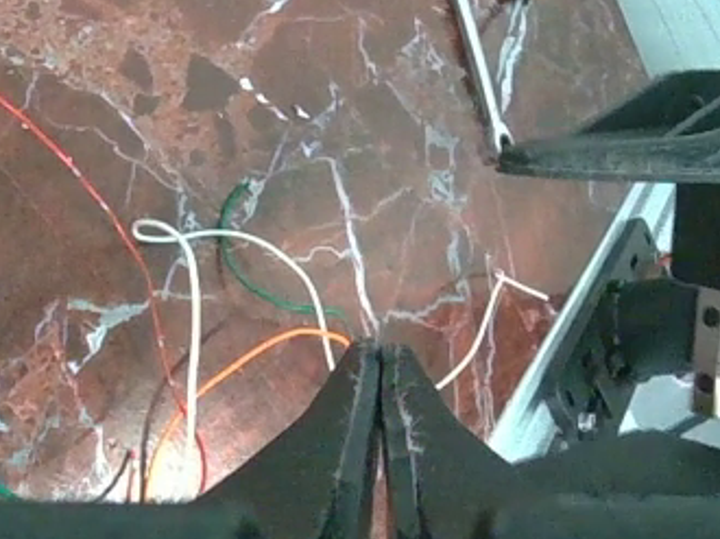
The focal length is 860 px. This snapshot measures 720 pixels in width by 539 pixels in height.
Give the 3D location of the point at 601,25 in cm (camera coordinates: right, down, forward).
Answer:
(18.3, -18.6, 63.8)

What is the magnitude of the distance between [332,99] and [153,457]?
0.600ft

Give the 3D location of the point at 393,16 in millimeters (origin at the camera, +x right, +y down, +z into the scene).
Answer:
(18, -131, 439)

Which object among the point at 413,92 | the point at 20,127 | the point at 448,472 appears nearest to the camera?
the point at 448,472

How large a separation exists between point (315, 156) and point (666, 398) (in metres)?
0.34

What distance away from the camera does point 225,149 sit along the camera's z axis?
0.34 meters

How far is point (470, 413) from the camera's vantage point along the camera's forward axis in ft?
1.41

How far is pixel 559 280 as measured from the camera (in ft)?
1.72

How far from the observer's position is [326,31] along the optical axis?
0.40 m

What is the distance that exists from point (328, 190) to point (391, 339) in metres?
0.07

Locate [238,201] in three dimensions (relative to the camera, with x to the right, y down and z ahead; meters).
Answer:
(-0.048, -0.027, 0.339)

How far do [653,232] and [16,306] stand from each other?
503 mm

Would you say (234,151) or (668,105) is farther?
(234,151)

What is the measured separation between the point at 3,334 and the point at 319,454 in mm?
195

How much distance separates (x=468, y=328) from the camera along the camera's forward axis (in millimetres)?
440

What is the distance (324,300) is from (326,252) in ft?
0.07

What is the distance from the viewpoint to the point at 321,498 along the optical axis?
0.265 ft

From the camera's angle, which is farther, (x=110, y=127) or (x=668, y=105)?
(x=110, y=127)

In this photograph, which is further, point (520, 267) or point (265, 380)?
point (520, 267)

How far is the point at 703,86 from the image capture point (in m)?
0.22

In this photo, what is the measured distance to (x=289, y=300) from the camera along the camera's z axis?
0.35 metres

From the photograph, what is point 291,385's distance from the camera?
0.34 metres

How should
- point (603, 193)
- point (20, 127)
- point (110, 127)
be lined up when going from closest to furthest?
point (20, 127), point (110, 127), point (603, 193)
